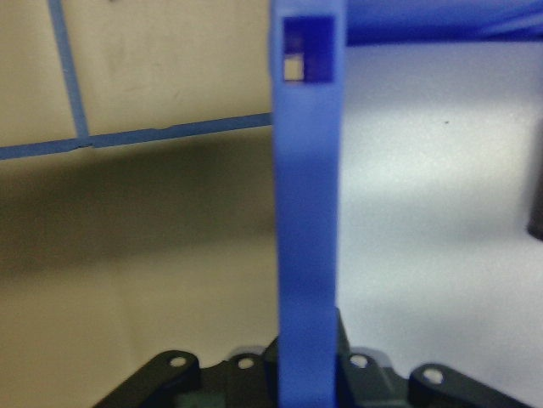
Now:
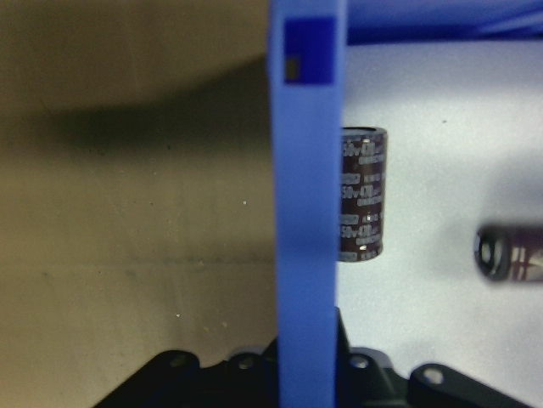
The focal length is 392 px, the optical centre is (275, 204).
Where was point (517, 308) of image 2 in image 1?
out of view
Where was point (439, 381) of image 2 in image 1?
on the gripper
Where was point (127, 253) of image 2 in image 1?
hidden
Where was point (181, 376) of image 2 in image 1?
on the gripper
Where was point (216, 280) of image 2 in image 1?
hidden
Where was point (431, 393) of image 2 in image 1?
on the gripper
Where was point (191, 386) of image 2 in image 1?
on the gripper
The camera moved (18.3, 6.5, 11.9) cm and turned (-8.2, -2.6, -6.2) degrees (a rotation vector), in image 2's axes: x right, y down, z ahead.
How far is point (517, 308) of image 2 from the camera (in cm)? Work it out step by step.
In image 1: out of view, so can't triangulate
Depth ≈ 27.0 cm
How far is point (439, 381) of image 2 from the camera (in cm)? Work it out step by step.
In image 1: it moves with the camera, so can't triangulate
Depth ≈ 10.2 cm
